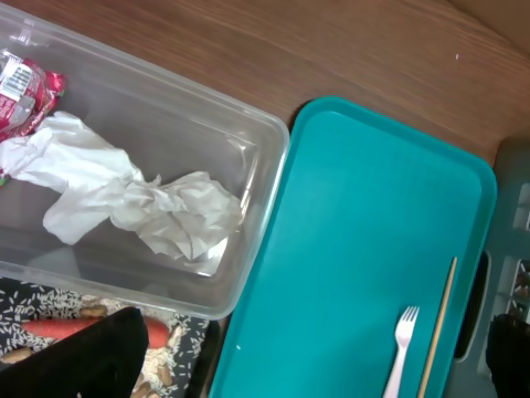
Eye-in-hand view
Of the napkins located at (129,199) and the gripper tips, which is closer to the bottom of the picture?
the gripper tips
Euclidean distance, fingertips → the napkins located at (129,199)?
30.4 centimeters
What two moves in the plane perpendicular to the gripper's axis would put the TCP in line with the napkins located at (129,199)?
left: 17.9 centimeters, down: 7.7 centimeters
